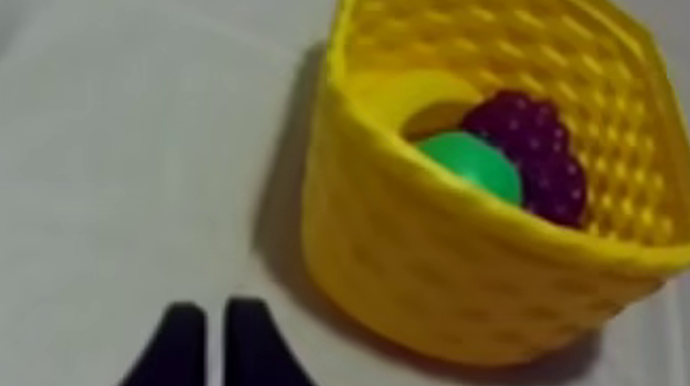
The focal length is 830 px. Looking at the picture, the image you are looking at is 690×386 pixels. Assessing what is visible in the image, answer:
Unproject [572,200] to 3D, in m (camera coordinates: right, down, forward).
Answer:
(0.111, 0.004, 0.395)

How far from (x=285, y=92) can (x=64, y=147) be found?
0.13m

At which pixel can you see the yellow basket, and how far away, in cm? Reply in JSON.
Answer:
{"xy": [449, 270], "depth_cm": 29.9}

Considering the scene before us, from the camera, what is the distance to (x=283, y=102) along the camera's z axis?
17.10 inches

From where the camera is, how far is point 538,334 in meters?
0.33

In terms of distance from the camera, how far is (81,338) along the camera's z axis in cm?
29.8

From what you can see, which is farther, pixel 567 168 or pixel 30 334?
pixel 567 168

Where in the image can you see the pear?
(472, 168)

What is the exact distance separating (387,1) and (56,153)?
0.652 feet

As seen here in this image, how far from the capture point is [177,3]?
1.508 feet

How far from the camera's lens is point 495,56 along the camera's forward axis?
0.47 metres

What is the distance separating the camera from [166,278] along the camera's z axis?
33.1cm

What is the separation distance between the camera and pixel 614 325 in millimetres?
411

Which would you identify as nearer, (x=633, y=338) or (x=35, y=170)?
(x=35, y=170)

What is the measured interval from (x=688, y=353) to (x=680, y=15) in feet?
1.12

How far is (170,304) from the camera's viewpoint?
323mm

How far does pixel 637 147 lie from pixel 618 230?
0.05 m

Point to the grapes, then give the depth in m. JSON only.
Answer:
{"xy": [538, 153], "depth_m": 0.406}

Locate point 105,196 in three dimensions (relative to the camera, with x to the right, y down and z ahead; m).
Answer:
(-0.104, 0.002, 0.348)

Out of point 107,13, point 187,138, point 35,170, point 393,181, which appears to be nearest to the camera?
point 393,181
